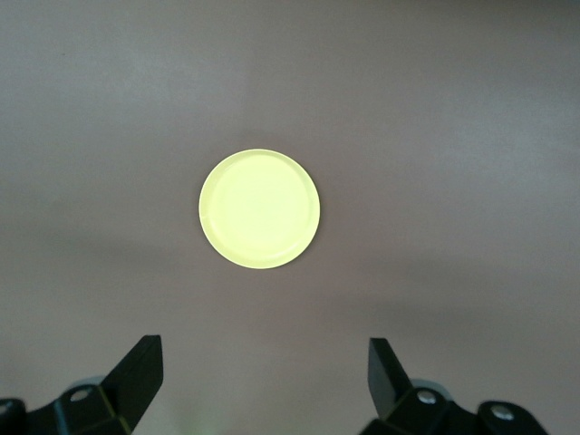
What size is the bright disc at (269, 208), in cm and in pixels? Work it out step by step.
Real size ≈ 18.8 cm
Endpoints: (198, 208), (320, 208)
Size in pixels = 320 − 198 = 122 px
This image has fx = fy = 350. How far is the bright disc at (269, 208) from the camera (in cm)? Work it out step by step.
Depth = focal length × real size / size in pixels = 350 × 18.8 / 122 = 53.9 cm
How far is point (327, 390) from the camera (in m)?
0.608
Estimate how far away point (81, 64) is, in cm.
52.5
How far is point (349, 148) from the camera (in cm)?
53.6
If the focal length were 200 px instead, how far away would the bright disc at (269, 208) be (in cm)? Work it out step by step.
Depth = focal length × real size / size in pixels = 200 × 18.8 / 122 = 30.8 cm
